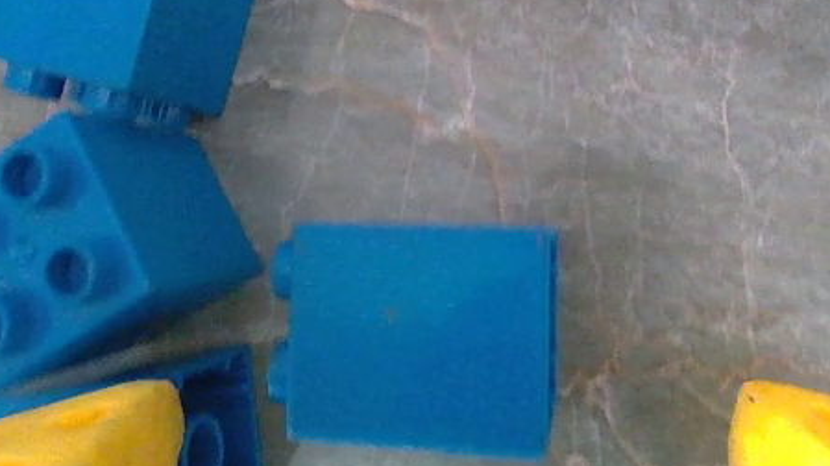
<question>Using pixel coordinates with the origin at the top-left corner, does the blue lego seen at (420, 341) have a smaller x value than the small blue brick seen at (97, 233)?</question>
<answer>no</answer>
<question>If a level laser beam moves downward across the image from its top, which of the small blue brick seen at (97, 233) or the blue lego seen at (420, 341) does it cross first?</question>
<answer>the small blue brick</answer>
<question>If this photo were flipped upside down, would the small blue brick seen at (97, 233) appear below the blue lego seen at (420, 341)?</question>
<answer>yes</answer>
<question>From which side of the photo should a sideways-moving cover start so that the small blue brick seen at (97, 233) stays visible longer than the blue lego seen at (420, 341), left or right?</question>
<answer>right</answer>
